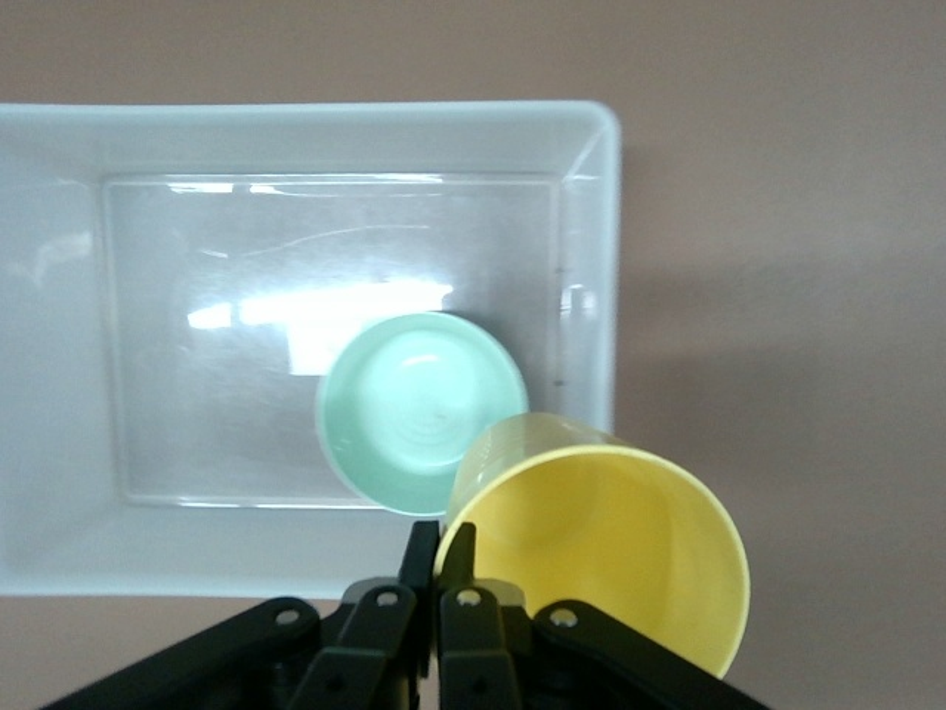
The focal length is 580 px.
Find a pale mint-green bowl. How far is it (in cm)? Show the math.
Position in the image: (416, 388)
Edges: (348, 485), (478, 327)
Size in the image = √((478 − 348)² + (485 − 327)²) = 205 px
Actual size ≈ 13.0 cm
Depth = focal length × actual size ÷ size in the image = 580 × 13.0 ÷ 205 = 36.8 cm
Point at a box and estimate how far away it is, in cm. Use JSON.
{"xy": [198, 252], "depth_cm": 36.6}
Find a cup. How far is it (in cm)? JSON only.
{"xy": [583, 516], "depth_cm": 21.3}
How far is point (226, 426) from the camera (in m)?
0.38
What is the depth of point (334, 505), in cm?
38.4
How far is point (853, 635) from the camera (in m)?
0.39
